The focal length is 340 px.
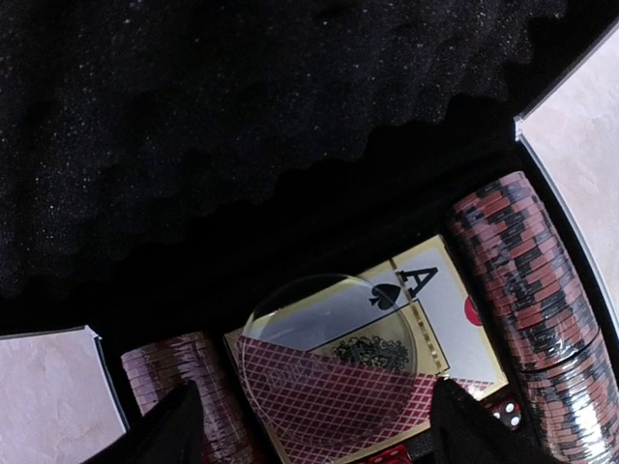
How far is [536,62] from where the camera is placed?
8.5 cm

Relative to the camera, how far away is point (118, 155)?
0.059 meters

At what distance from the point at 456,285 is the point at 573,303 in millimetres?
45

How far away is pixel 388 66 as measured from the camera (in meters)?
0.073

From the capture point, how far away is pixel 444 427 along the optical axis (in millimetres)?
81

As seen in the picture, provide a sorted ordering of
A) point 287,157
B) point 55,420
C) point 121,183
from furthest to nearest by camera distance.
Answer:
point 55,420, point 287,157, point 121,183

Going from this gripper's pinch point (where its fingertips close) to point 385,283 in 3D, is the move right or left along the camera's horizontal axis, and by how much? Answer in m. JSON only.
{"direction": "right", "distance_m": 0.026}

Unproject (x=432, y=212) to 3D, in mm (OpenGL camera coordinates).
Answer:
(44, 7, -117)

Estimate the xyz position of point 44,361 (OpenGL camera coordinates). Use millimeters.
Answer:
(-163, -79, -155)

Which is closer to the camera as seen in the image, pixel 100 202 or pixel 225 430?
pixel 100 202

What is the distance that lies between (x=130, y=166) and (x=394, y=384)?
10.5cm

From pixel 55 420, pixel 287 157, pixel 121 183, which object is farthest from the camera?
pixel 55 420

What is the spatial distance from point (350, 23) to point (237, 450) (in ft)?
0.423

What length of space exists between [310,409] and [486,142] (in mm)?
118

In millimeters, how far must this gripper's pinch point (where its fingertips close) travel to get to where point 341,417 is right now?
23

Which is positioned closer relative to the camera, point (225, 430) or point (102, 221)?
point (102, 221)

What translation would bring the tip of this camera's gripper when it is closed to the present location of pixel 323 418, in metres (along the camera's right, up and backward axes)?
(0.003, -0.016, -0.016)

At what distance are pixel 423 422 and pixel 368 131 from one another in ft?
0.343

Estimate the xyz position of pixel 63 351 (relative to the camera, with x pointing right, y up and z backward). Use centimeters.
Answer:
(-14.4, -6.9, -15.5)

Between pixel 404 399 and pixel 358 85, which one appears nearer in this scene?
pixel 358 85

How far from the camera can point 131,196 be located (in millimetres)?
75

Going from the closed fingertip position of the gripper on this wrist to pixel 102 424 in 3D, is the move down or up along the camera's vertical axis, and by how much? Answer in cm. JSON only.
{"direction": "down", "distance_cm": 5.4}

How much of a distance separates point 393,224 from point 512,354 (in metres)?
0.068

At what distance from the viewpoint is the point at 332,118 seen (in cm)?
8.7

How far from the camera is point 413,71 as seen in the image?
76 millimetres

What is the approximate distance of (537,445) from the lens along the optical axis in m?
0.099

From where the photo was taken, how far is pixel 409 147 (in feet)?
0.373
